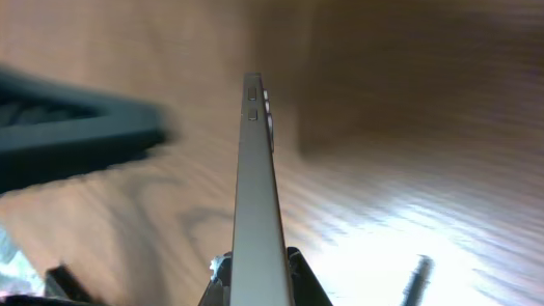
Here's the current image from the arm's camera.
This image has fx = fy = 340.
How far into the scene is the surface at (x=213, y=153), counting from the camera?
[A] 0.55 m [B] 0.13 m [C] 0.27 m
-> C
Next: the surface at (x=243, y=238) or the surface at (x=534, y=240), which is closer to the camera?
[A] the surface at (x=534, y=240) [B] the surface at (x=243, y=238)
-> B
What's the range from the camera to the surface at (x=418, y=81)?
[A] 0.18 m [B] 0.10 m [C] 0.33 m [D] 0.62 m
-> A
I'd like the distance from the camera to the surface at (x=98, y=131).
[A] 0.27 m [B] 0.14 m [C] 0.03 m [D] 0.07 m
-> D
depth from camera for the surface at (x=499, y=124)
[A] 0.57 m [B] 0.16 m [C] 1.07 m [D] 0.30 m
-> B
